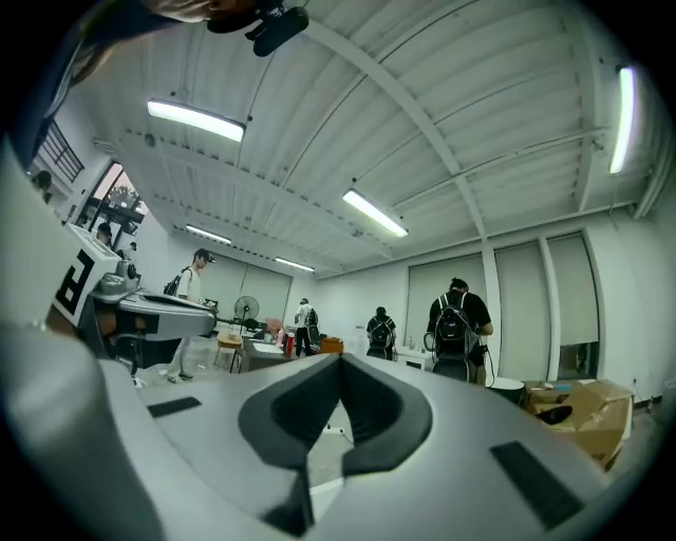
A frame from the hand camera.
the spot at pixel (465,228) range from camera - 2.44 meters
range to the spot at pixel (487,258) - 2.23 meters
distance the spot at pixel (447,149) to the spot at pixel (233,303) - 6.16 meters
